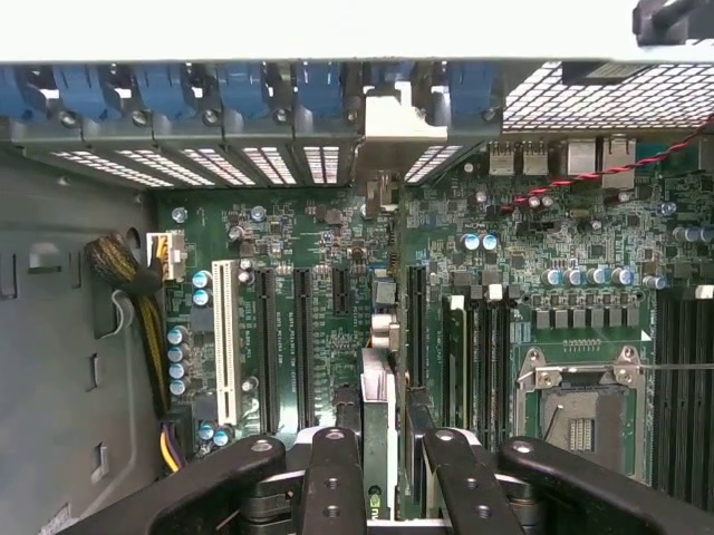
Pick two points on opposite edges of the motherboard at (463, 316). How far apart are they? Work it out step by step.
Physical size ~ 27.7 cm
Edges: (167, 311), (670, 320)
Size in the image = sqrt((670 - 167)**2 + (320 - 311)**2) = 503 px
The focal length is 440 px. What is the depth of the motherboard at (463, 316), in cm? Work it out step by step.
Depth = focal length * physical size / size in the image = 440 * 27.7 / 503 = 24.2 cm
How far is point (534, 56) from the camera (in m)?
0.09
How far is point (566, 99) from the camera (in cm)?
15.9
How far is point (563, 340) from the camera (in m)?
0.24
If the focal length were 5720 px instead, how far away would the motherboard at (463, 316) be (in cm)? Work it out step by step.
Depth = focal length * physical size / size in the image = 5720 * 27.7 / 503 = 315.0 cm
